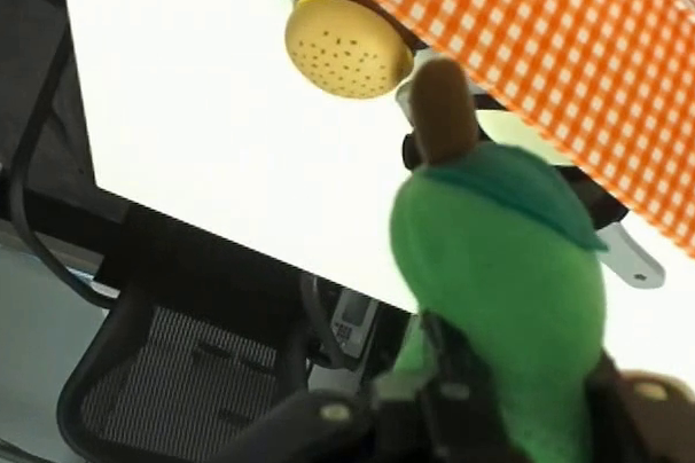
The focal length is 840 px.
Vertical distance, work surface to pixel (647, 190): 94 mm
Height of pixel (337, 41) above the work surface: 68 mm
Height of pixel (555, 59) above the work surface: 75 mm
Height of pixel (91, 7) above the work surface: 0 mm
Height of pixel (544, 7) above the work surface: 60 mm
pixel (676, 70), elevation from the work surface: 40 mm
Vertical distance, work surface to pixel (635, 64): 51 mm
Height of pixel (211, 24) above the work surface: 0 mm
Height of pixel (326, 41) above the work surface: 68 mm
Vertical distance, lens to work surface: 315 mm
